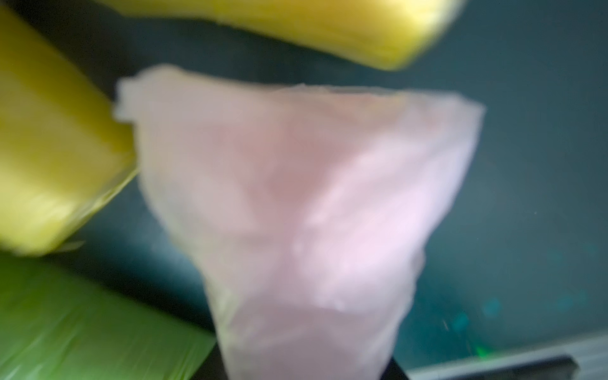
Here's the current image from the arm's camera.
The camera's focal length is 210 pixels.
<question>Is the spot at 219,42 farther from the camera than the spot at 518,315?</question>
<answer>Nope.</answer>
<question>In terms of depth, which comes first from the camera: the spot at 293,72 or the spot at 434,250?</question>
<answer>spot at 293,72</answer>
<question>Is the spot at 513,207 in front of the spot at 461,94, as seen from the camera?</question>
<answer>Nope.</answer>
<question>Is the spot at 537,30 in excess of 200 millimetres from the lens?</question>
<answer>Nope.</answer>
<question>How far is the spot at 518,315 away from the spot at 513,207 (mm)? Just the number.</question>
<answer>120</answer>
